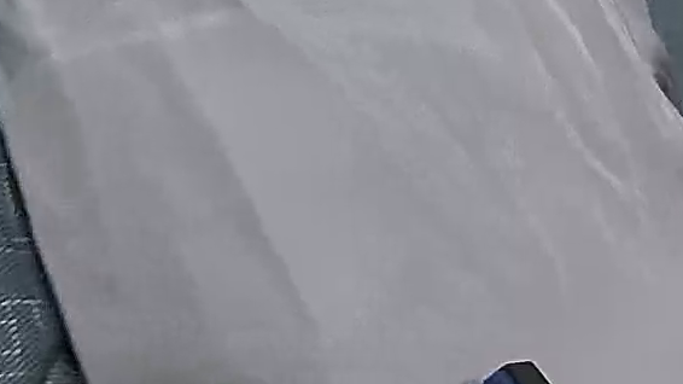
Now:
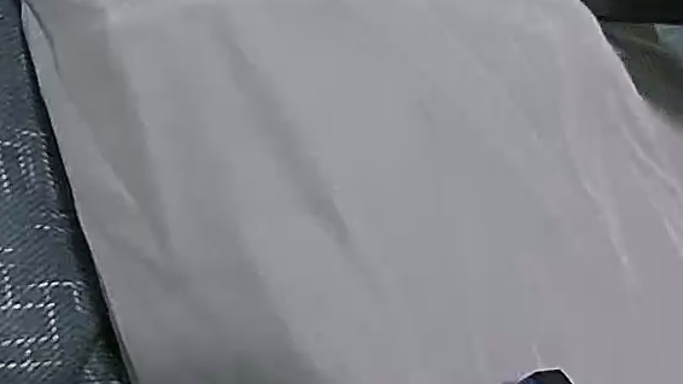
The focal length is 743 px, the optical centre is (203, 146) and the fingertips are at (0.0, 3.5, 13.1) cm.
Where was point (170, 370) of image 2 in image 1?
[126, 378]
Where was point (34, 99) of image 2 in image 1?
out of view
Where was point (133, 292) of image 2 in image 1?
[87, 309]
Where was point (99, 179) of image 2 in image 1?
[53, 206]
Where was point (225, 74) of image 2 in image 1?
[159, 106]
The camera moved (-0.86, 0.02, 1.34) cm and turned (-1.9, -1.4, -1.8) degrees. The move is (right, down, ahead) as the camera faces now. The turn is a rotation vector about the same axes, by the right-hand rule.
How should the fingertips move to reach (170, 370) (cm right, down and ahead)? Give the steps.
Same point in image 1: (126, 378)
Lens distortion: too large to triangulate
Depth ≈ 12.2 cm
Right of the camera = (x − centre x) × depth / focal length = (170 − 203) × 12.2 / 743 = -0.5 cm
Down from the camera = (y − centre y) × depth / focal length = (370 − 146) × 12.2 / 743 = 3.7 cm
Offset = (right, down, depth) − fingertips = (-0.5, 3.7, 12.2) − (0.0, 3.5, 13.1) = (-0.5, 0.2, -0.9) cm
Would closing now pinch that exact spot? yes
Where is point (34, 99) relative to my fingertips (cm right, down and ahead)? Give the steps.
Same point in image 1: out of view, so can't triangulate
Depth ≈ 16.5 cm
Right of the camera = (x − centre x) × depth / focal length = (34 − 203) × 16.5 / 743 = -3.8 cm
Down from the camera = (y − centre y) × depth / focal length = (99 − 146) × 16.5 / 743 = -1.0 cm
Offset = (right, down, depth) − fingertips = (-3.8, -1.0, 16.5) − (0.0, 3.5, 13.1) = (-3.8, -4.5, 3.4) cm
Would closing now pinch that exact spot? no
